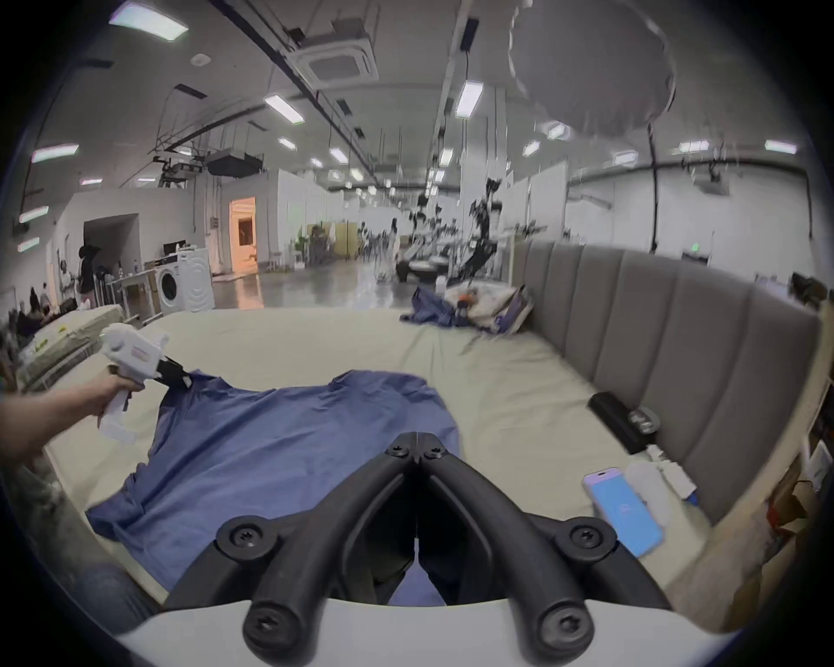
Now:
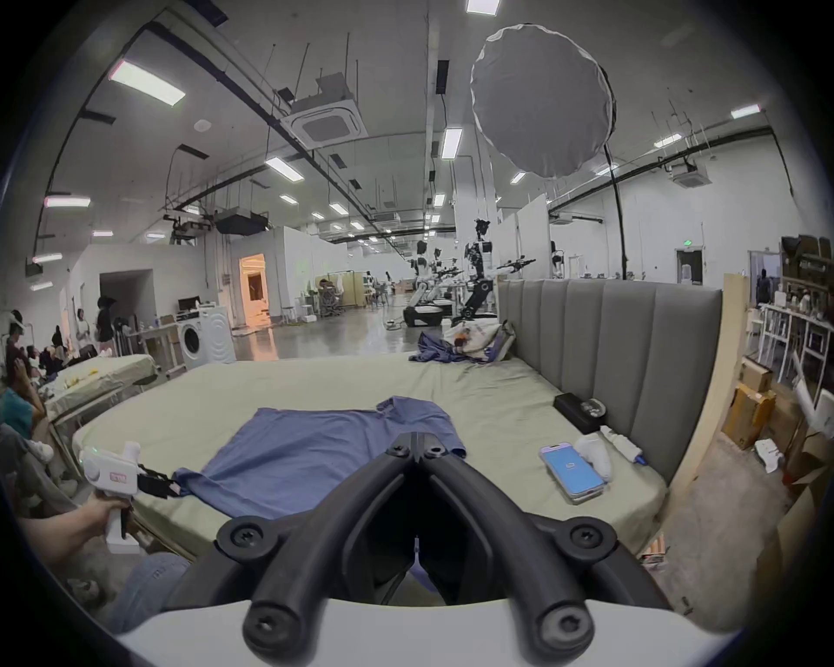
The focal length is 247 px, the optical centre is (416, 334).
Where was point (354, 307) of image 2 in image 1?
[345, 257]
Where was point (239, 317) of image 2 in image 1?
[225, 262]
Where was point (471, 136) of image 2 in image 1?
[490, 97]
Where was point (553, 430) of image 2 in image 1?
[594, 446]
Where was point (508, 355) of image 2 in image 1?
[523, 327]
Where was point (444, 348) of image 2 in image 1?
[444, 309]
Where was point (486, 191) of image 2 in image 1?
[498, 155]
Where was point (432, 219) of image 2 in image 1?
[436, 176]
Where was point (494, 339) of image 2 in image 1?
[506, 306]
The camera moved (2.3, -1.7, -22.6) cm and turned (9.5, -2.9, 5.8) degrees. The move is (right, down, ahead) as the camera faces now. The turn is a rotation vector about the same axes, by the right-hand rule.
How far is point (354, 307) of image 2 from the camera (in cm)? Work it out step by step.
In image 1: (345, 257)
Lens distortion: small
Without the rotation = (345, 257) rotated by (-9.5, 2.9, -5.8) degrees = (355, 307)
Shift in x = 355 - 354 = 1 px, too small to triangulate
Depth ≈ 736.2 cm
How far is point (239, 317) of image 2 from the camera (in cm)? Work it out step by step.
In image 1: (225, 262)
Lens distortion: too large to triangulate
Depth ≈ 660.7 cm
